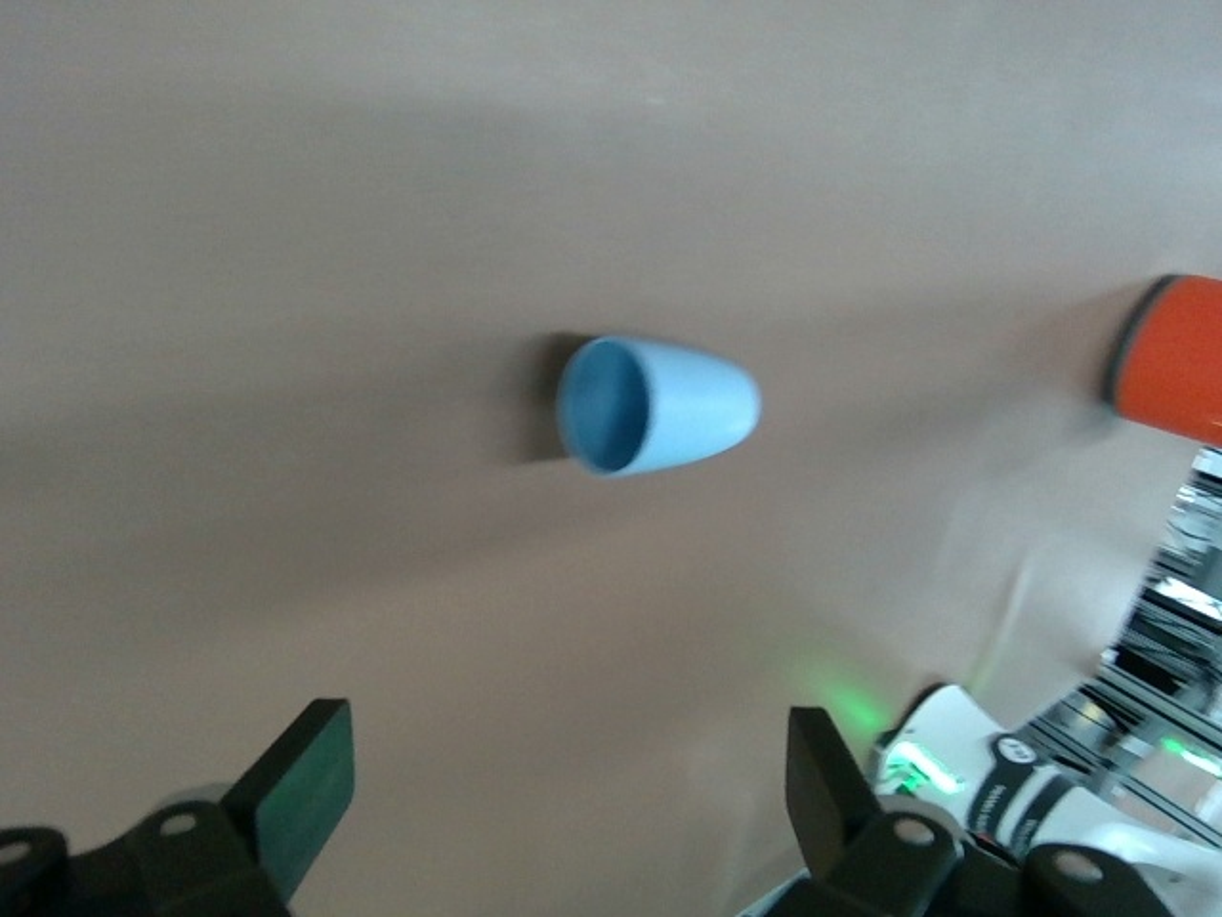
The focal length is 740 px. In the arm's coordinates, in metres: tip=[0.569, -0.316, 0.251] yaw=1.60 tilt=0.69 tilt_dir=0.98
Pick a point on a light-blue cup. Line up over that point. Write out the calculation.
Light-blue cup: at (659, 419)
Spot straight below the gripper: (300, 407)
Offset right in the image ≈ 0.162 m
Offset up in the image ≈ -0.025 m
Image right, in the arm's axes = (cos(yaw), sin(yaw)) = (cos(1.60), sin(1.60)) = (-0.029, 1.000)
Image up, in the arm's axes = (-sin(yaw), cos(yaw)) = (-1.000, -0.029)
Move = offset right × image right + offset up × image up = 0.162 × (-0.029, 1.000) + (-0.025) × (-1.000, -0.029) = (0.020, 0.163) m
New position = tip + move = (0.569, -0.316) + (0.020, 0.163) = (0.589, -0.153) m
Length of the move = √(0.020² + 0.163²) = 0.164 m
Lined up before moving (within 0.02 m)? 0.164 ≥ 0.02, so no
